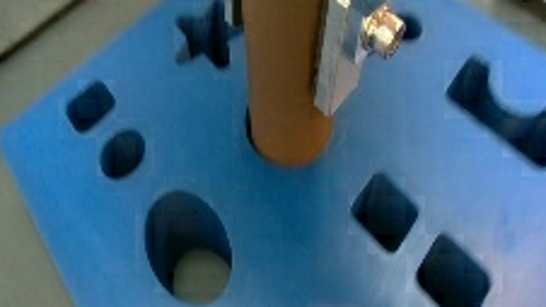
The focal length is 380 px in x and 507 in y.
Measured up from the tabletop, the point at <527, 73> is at 0.050 m.
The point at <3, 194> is 0.000 m above the tabletop.
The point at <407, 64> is 0.050 m above the tabletop.
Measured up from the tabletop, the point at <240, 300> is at 0.050 m.
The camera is 0.201 m above the tabletop.
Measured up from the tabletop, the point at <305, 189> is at 0.050 m.
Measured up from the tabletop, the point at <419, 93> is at 0.050 m.
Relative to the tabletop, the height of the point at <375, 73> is 0.050 m.
